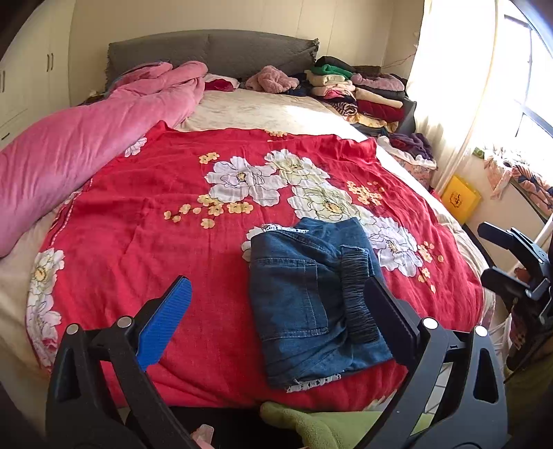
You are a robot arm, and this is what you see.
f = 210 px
From where this photo was taken, how far away is the point at (339, 44)? Answer in inches.
68.2 inches
Given 20 inches, is the red floral bedspread at (173, 242) nearer the camera than that? Yes or no?
Yes
Estimate how far the red floral bedspread at (173, 242) lies from the point at (218, 397) in the physical scene. Answer in inches.
8.7 inches
Camera distance of the point at (430, 190)? Answer in inches.
57.7 inches
What depth would a depth sensor at the camera report for the point at (309, 154)? Answer in inches.
22.4 inches
